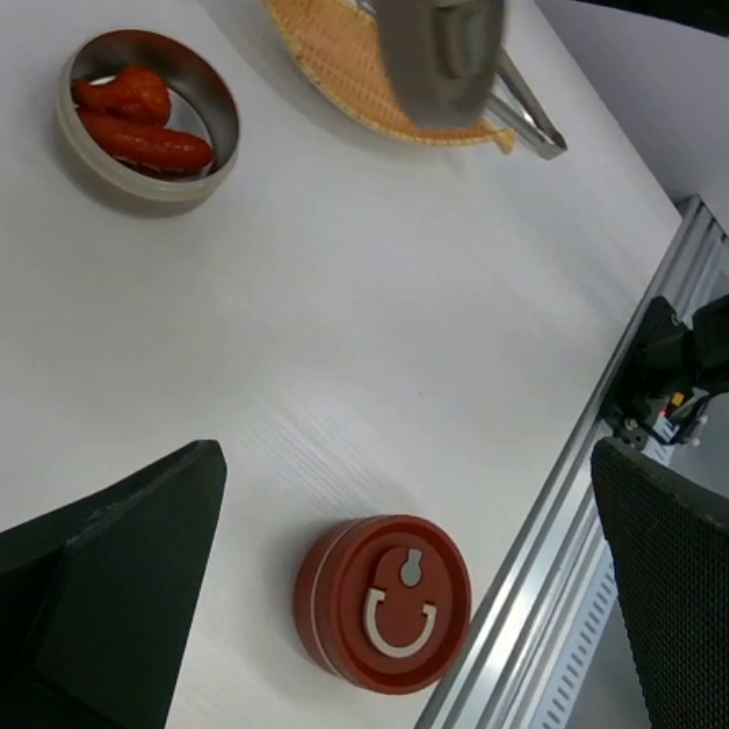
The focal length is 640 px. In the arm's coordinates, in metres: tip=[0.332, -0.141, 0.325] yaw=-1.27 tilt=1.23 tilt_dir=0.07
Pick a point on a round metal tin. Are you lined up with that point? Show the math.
Round metal tin: at (95, 149)
Spot straight below the gripper: (139, 523)
Offset right in the image ≈ -0.062 m
Offset up in the image ≈ 0.215 m
Image right, in the arm's axes = (cos(yaw), sin(yaw)) = (cos(-1.27), sin(-1.27)) = (0.296, -0.955)
Image up, in the arm's axes = (-sin(yaw), cos(yaw)) = (0.955, 0.296)
Move = offset right × image right + offset up × image up = -0.062 × (0.296, -0.955) + 0.215 × (0.955, 0.296) = (0.187, 0.123) m
Goal = tip + move = (0.332, -0.141) + (0.187, 0.123) = (0.519, -0.018) m
Distance to move = √(0.187² + 0.123²) = 0.224 m
Lined up (within 0.02 m)? 0.224 ≥ 0.02, so no
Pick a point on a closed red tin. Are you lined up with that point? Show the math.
Closed red tin: at (383, 602)
Spot straight below the gripper: (139, 523)
Offset right in the image ≈ 0.147 m
Offset up in the image ≈ -0.048 m
Image right, in the arm's axes = (cos(yaw), sin(yaw)) = (cos(-1.27), sin(-1.27)) = (0.296, -0.955)
Image up, in the arm's axes = (-sin(yaw), cos(yaw)) = (0.955, 0.296)
Move = offset right × image right + offset up × image up = 0.147 × (0.296, -0.955) + (-0.048) × (0.955, 0.296) = (-0.002, -0.155) m
Goal = tip + move = (0.332, -0.141) + (-0.002, -0.155) = (0.330, -0.296) m
Distance to move = √((-0.002)² + (-0.155)²) = 0.155 m
Lined up (within 0.02 m)? 0.155 ≥ 0.02, so no
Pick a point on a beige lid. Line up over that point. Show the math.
Beige lid: at (437, 46)
Spot straight below the gripper: (139, 523)
Offset right in the image ≈ 0.047 m
Offset up in the image ≈ 0.180 m
Image right, in the arm's axes = (cos(yaw), sin(yaw)) = (cos(-1.27), sin(-1.27)) = (0.296, -0.955)
Image up, in the arm's axes = (-sin(yaw), cos(yaw)) = (0.955, 0.296)
Move = offset right × image right + offset up × image up = 0.047 × (0.296, -0.955) + 0.180 × (0.955, 0.296) = (0.186, 0.008) m
Goal = tip + move = (0.332, -0.141) + (0.186, 0.008) = (0.518, -0.133) m
Distance to move = √(0.186² + 0.008²) = 0.186 m
Already lined up (within 0.02 m)? 0.186 ≥ 0.02, so no
